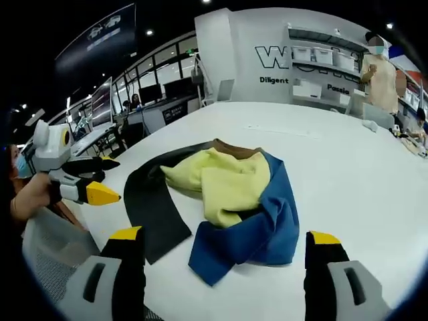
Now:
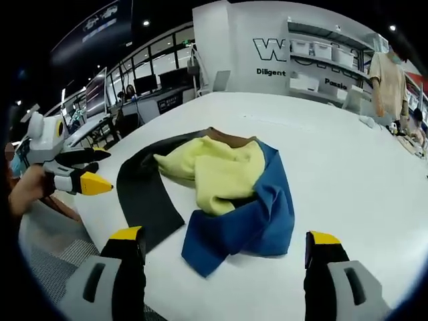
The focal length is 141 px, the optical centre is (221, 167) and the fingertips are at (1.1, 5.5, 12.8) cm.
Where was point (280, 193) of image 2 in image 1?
[285, 204]
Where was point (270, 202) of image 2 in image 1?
[275, 213]
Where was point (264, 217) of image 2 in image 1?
[269, 228]
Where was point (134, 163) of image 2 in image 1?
[141, 174]
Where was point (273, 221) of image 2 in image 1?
[278, 232]
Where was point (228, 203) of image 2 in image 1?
[235, 215]
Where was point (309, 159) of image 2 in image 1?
[314, 168]
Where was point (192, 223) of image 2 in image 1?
[200, 234]
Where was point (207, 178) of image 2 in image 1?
[214, 190]
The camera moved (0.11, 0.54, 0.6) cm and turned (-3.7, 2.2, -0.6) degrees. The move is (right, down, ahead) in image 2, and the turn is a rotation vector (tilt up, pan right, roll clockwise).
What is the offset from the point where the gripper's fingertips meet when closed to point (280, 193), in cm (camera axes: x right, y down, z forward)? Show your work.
Match in image 1: (285, 204)
Lens distortion: small
Without the rotation = (285, 204) rotated by (3.7, -2.2, 0.6) degrees = (277, 195)
Shift in x = 277 - 280 = -3 px, too small to triangulate
Estimated depth ≈ 17.0 cm
Right of the camera ≈ 7.7 cm
Down from the camera ≈ 3.4 cm
Offset = (right, down, depth) - fingertips = (7.7, 3.4, 17.0) - (1.1, 5.5, 12.8) = (6.6, -2.1, 4.2) cm
Would closing now pinch that exact spot? no
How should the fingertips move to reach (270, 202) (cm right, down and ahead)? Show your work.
Match in image 1: (275, 213)
Lens distortion: small
Without the rotation = (275, 213) rotated by (3.7, -2.2, 0.6) degrees = (268, 203)
Shift in x = 268 - 270 = -2 px, too small to triangulate
Estimated depth ≈ 14.7 cm
Right of the camera ≈ 5.4 cm
Down from the camera ≈ 3.9 cm
Offset = (right, down, depth) - fingertips = (5.4, 3.9, 14.7) - (1.1, 5.5, 12.8) = (4.3, -1.6, 1.9) cm
Would closing now pinch that exact spot? no
